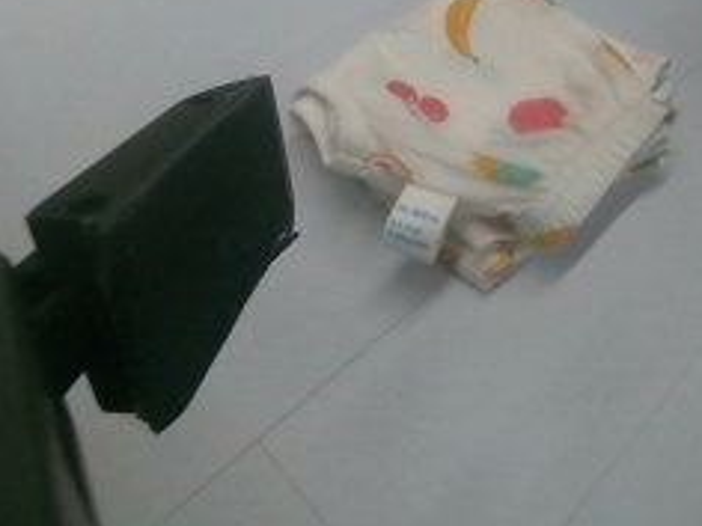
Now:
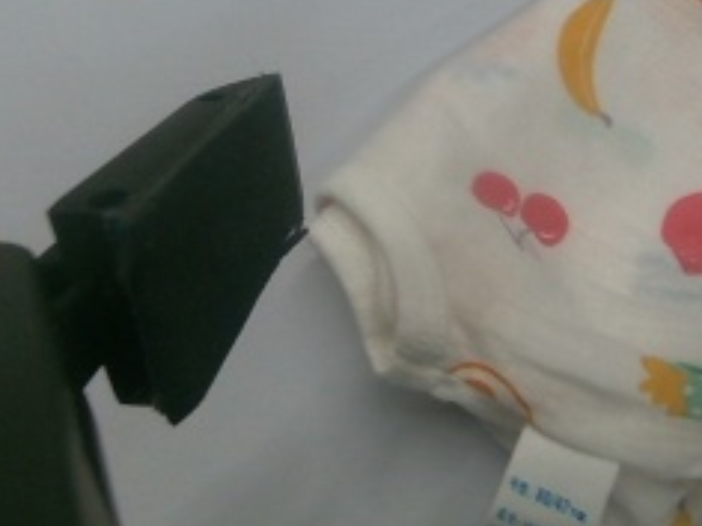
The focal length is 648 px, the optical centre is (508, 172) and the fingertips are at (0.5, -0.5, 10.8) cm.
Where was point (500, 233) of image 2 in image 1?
[402, 107]
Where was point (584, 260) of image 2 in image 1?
[455, 128]
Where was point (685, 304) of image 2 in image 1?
[512, 146]
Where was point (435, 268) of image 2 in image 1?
[361, 112]
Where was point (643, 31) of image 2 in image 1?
[502, 11]
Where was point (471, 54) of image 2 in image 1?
[390, 22]
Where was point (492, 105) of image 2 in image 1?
[402, 49]
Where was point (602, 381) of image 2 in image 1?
[451, 161]
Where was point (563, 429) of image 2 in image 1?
[428, 181]
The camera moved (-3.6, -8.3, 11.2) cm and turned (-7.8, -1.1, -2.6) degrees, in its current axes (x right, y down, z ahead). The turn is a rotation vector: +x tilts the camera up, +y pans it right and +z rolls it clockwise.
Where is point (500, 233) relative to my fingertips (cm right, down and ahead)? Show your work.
Match in image 1: (402, 107)
Lens distortion: small
Corrected for the turn = (402, 107) rotated by (7.8, 1.1, 2.6) degrees = (418, 12)
Shift in y = 12 − 233 = -221 px
Pixels from centre = 12 − 172 = -160 px
Depth = (focal length × move down − pixels from centre × move ahead) / shift = (648 × (-8.3) − (-160) × 11.2) / (-221) = (-5378.4 − (-1792)) / (-221) = -3586.4 / (-221) = 16.2 cm
Right of the camera = (x − centre x) × depth / focal length = (500 − 508) × 16.2 / 648 = -0.2 cm
Down from the camera = (y − centre y) × depth / focal length = (233 − 172) × 16.2 / 648 = 1.5 cm
From the fingertips = (right, down, depth) − fingertips = (-0.2, 1.5, 16.2) − (0.5, -0.5, 10.8) = (-0.7, 2.0, 5.4) cm
Between the fingers? no
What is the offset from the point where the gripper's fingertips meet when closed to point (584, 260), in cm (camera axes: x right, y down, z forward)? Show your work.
Match in image 1: (455, 128)
Lens distortion: small
Corrected for the turn = (455, 128) rotated by (7.8, 1.1, 2.6) degrees = (471, 36)
Shift in y = 36 − 260 = -224 px
Pixels from centre = 36 − 172 = -136 px
Depth = (focal length × move down − pixels from centre × move ahead) / shift = (648 × (-8.3) − (-136) × 11.2) / (-224) = (-5378.4 − (-1523.2)) / (-224) = -3855.2 / (-224) = 17.2 cm
Right of the camera = (x − centre x) × depth / focal length = (584 − 508) × 17.2 / 648 = 2.0 cm
Down from the camera = (y − centre y) × depth / focal length = (260 − 172) × 17.2 / 648 = 2.3 cm
From the fingertips = (right, down, depth) − fingertips = (2.0, 2.3, 17.2) − (0.5, -0.5, 10.8) = (1.5, 2.8, 6.4) cm
Between the fingers? no
